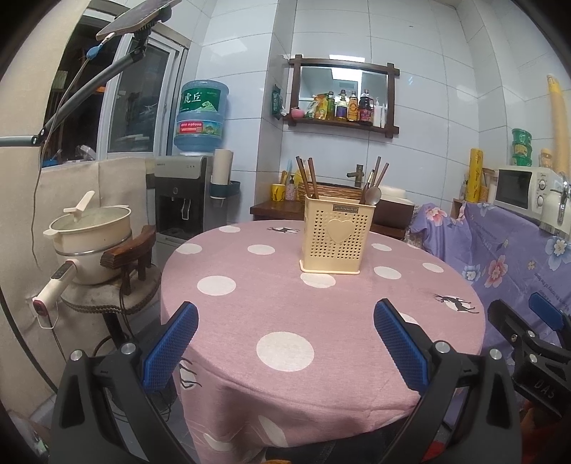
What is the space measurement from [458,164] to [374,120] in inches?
27.47

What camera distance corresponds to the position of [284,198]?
1.39m

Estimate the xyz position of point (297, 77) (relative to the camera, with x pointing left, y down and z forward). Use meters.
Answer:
(-0.083, -1.137, 1.231)

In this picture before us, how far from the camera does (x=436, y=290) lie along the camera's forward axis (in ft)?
1.32

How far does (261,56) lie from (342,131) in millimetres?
718

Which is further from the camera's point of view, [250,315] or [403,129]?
[403,129]

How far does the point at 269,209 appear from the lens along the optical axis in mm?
1104

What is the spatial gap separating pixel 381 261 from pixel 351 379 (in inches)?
15.96

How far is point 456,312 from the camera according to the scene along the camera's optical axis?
314mm

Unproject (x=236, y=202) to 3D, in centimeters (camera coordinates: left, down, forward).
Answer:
(27.7, -20.9, 120.1)

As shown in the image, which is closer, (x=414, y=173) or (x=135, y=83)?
(x=135, y=83)

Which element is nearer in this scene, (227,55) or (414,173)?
(227,55)

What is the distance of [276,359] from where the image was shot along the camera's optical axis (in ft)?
0.75

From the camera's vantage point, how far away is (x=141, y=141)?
90.1 cm

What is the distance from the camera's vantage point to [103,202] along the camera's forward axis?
2.291 feet

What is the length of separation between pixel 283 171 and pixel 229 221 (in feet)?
1.64

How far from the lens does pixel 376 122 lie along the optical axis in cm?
115.8
